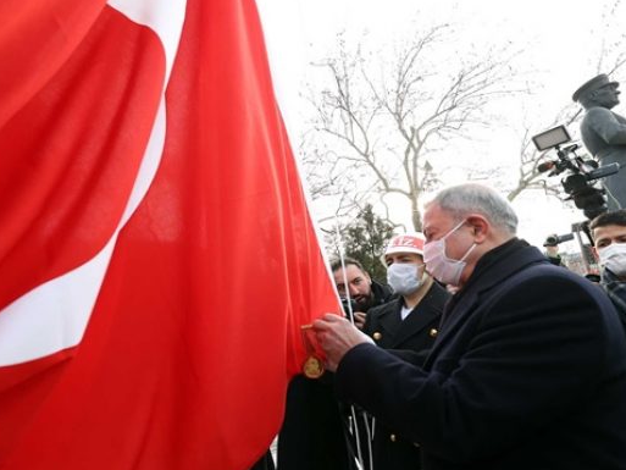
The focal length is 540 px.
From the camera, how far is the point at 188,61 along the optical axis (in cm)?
167

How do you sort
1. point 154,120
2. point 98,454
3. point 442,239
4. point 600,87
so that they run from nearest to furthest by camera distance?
1. point 98,454
2. point 154,120
3. point 442,239
4. point 600,87

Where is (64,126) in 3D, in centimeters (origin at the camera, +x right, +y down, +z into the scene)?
(-65, -28, 139)

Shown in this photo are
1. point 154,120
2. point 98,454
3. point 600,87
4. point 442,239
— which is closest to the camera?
point 98,454

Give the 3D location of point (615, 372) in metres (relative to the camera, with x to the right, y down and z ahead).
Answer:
(0.86, 0.39, 1.55)

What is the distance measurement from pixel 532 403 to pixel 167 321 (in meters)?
0.99

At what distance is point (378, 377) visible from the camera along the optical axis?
62.6 inches

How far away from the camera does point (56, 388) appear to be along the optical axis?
4.26 ft

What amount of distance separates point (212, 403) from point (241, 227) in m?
0.49

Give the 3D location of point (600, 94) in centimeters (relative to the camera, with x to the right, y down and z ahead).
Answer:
(358, -175, 674)

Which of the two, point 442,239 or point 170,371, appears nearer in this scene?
point 170,371

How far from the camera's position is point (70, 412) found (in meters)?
1.29

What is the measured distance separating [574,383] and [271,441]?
818mm

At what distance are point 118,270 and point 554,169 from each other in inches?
205

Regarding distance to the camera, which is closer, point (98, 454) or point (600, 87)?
point (98, 454)

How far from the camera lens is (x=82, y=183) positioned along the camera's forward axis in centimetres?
139

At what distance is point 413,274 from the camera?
3.30 meters

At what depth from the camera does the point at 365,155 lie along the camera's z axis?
1873 cm

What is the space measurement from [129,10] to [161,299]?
33.7 inches

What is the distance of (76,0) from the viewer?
1382 mm

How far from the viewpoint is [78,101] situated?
143 cm

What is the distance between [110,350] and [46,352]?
0.19m

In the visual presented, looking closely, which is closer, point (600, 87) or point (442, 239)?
point (442, 239)
